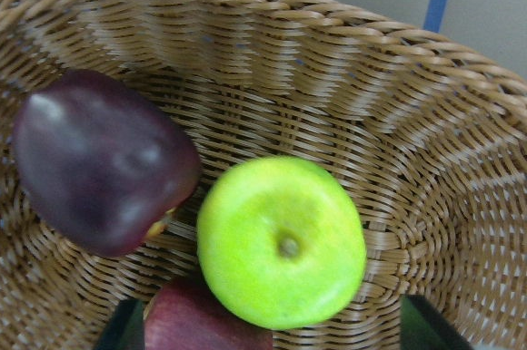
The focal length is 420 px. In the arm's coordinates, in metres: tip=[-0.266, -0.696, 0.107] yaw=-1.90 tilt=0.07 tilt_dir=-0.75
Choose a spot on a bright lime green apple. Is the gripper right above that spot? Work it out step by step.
Bright lime green apple: at (282, 241)
Where the gripper would land: (254, 242)
Error right in the picture ≈ 0.009 m
Error up in the picture ≈ 0.016 m
Picture right, in the arm's axes = (cos(yaw), sin(yaw)) = (cos(-1.90), sin(-1.90)) = (-0.323, -0.946)
Picture up, in the arm's axes = (-sin(yaw), cos(yaw)) = (0.946, -0.323)
Move = error right × picture right + error up × picture up = 0.009 × (-0.323, -0.946) + 0.016 × (0.946, -0.323) = (0.012, -0.014) m
Target = tip + move = (-0.266, -0.696) + (0.012, -0.014) = (-0.254, -0.710) m
Distance to move = √(0.012² + (-0.014)²) = 0.018 m
Lined up (within 0.02 m)? 0.018 < 0.02, so yes
